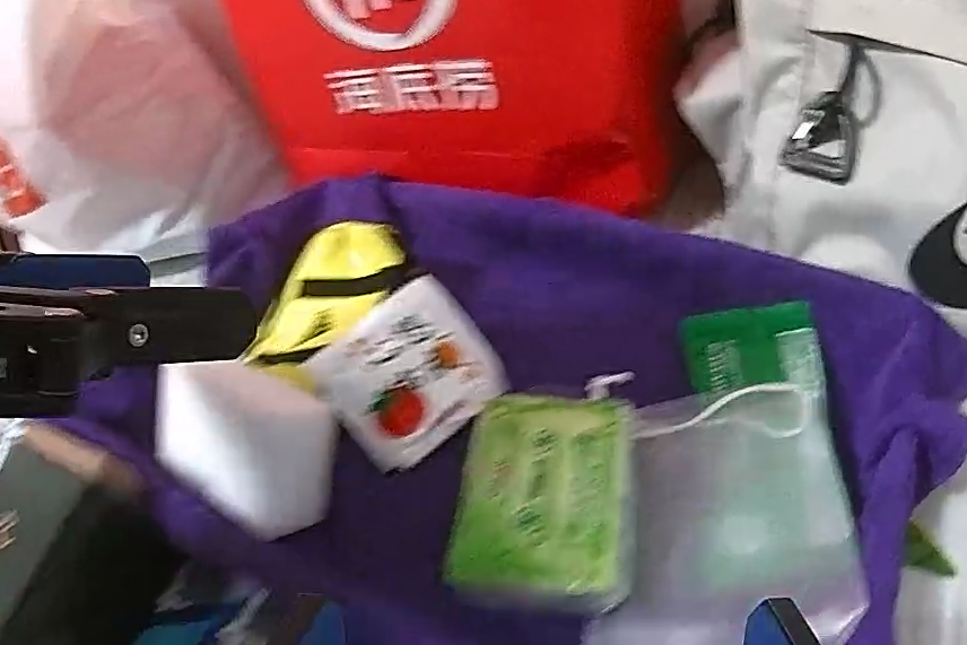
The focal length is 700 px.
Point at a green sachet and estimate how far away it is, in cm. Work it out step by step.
Pixel: (539, 537)
Opposite edges: (459, 498), (628, 507)
Size in the image = sqrt((628 - 459)^2 + (507 - 498)^2) = 169 px
True size: about 5.6 cm
Depth = focal length * true size / size in the image = 700 * 5.6 / 169 = 23.2 cm
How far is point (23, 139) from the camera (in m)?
0.293
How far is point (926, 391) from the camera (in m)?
0.227
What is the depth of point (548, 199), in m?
0.327
